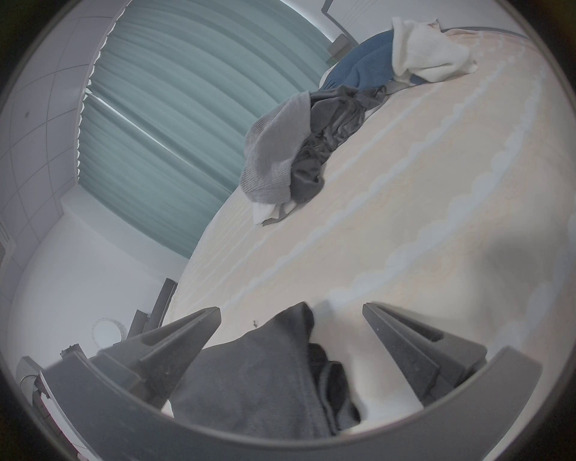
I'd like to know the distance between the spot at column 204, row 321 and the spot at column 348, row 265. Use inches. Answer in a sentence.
The spot at column 348, row 265 lies at a distance from the spot at column 204, row 321 of about 4.2 inches.

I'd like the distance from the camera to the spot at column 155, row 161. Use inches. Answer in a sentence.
The depth at the spot at column 155, row 161 is 50.6 inches.

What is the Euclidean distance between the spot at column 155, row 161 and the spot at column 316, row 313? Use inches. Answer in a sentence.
Measured point to point, the spot at column 155, row 161 and the spot at column 316, row 313 are 80.4 inches apart.

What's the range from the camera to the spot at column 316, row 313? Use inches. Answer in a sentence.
The distance between the lens and the spot at column 316, row 313 is 4.6 inches.

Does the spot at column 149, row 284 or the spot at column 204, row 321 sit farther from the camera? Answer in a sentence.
As for the spot at column 149, row 284 and the spot at column 204, row 321, the farther away is the spot at column 149, row 284.

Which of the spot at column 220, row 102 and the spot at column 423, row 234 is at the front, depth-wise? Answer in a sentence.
In the depth comparison of the spot at column 220, row 102 and the spot at column 423, row 234, the closer one is the spot at column 423, row 234.

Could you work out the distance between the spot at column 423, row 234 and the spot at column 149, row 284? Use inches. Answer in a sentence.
Between the spot at column 423, row 234 and the spot at column 149, row 284, the distance is 115.4 inches.

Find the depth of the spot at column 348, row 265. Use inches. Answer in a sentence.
The depth of the spot at column 348, row 265 is 4.7 inches.

